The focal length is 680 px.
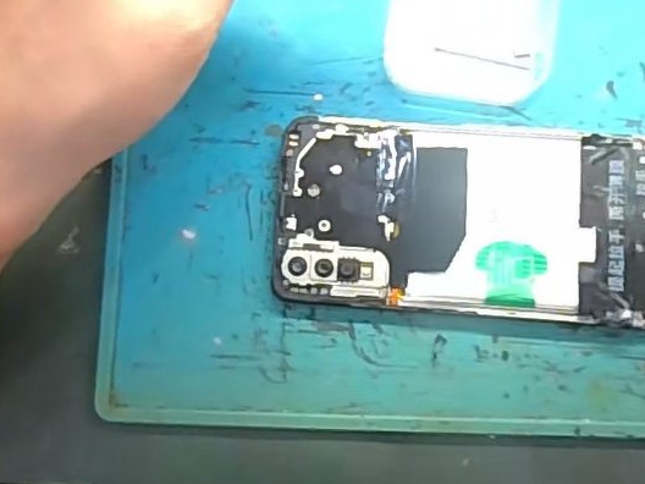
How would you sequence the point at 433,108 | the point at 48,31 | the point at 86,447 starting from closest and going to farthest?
the point at 48,31, the point at 86,447, the point at 433,108

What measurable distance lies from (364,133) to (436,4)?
6.2cm

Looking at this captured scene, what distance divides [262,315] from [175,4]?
119mm

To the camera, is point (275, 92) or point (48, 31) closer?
point (48, 31)

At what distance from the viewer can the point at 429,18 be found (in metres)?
0.278

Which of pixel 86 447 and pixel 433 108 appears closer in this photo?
pixel 86 447

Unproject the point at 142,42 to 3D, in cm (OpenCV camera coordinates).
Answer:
(-4.8, -5.3, 18.2)

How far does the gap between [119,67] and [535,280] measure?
0.530ft

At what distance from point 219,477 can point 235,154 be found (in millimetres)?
123

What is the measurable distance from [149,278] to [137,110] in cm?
9.1

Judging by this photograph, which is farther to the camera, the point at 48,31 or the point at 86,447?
the point at 86,447

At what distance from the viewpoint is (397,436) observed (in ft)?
0.816

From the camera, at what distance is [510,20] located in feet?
0.917

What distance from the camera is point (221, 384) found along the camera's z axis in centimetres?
25.2

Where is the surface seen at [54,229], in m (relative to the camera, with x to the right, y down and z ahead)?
(-0.106, -0.005, 0.265)

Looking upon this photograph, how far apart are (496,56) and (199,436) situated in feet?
0.614

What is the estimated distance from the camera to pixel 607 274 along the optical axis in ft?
0.829

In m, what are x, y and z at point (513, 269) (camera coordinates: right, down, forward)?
(0.070, 0.010, 0.253)

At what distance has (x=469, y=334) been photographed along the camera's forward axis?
25.7 centimetres

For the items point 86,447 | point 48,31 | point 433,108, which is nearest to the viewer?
point 48,31

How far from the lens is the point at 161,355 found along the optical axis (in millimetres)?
254

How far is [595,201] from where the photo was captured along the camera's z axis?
25.8cm

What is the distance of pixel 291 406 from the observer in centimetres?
25.0
